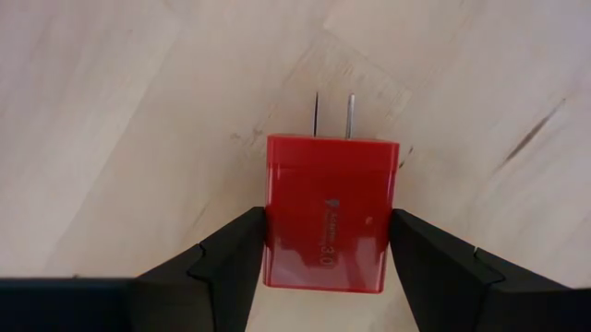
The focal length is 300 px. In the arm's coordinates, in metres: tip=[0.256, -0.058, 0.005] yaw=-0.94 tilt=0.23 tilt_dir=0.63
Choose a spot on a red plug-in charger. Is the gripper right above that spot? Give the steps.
Red plug-in charger: pixel (330, 214)
Spot straight below the gripper: (325, 220)
Error right in the image ≈ 0.002 m
Error up in the image ≈ 0.004 m
Image right, in the arm's axes = (cos(yaw), sin(yaw)) = (cos(-0.94), sin(-0.94)) = (0.590, -0.808)
Image up, in the arm's axes = (-sin(yaw), cos(yaw)) = (0.808, 0.590)
Move = error right · image right + error up · image up = 0.002 · (0.590, -0.808) + 0.004 · (0.808, 0.590) = (0.004, 0.001) m
Goal = tip + move = (0.256, -0.058) + (0.004, 0.001) = (0.260, -0.057) m
Length of the move = √(0.004² + 0.001²) = 0.004 m
Lined up (within 0.02 m)? 0.004 < 0.02, so yes
